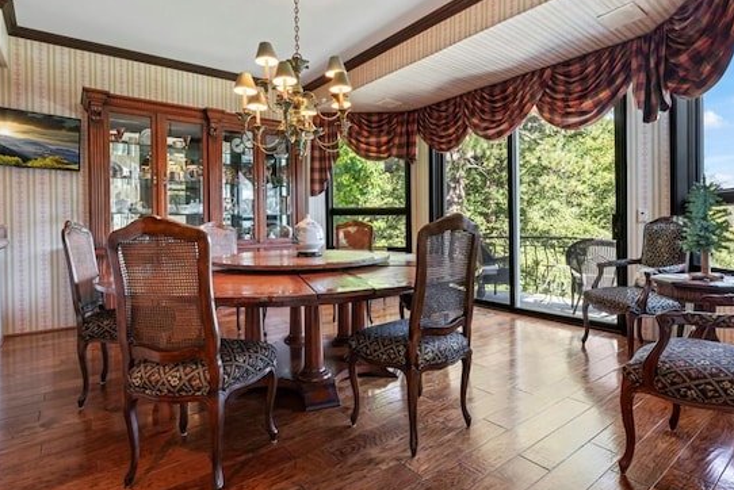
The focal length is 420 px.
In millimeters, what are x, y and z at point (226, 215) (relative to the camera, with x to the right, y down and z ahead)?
(-1459, -310, 4383)

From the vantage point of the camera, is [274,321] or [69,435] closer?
[69,435]

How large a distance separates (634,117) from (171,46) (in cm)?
404

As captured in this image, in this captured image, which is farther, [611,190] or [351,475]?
[611,190]

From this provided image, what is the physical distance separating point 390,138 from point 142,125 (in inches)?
100

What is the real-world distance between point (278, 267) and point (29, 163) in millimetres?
2825

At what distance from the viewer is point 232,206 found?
442 centimetres

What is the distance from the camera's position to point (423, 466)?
5.58 feet

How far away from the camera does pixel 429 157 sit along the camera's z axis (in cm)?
486

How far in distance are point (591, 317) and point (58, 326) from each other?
474 centimetres

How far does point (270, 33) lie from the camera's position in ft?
11.5

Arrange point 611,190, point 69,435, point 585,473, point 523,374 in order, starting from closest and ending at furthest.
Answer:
point 585,473, point 69,435, point 523,374, point 611,190

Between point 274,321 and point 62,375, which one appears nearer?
point 62,375

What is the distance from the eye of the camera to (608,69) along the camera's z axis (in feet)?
9.73

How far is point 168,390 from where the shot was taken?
1561 millimetres

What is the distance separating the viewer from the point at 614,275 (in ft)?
11.8

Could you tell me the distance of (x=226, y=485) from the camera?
1.62m

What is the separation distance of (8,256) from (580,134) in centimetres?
503

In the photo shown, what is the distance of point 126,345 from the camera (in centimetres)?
160

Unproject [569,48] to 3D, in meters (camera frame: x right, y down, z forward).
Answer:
(1.51, -1.47, 3.02)

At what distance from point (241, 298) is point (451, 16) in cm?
263

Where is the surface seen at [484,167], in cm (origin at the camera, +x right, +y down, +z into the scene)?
(127, -85, 444)

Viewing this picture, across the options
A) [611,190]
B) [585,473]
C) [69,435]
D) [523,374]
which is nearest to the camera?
[585,473]
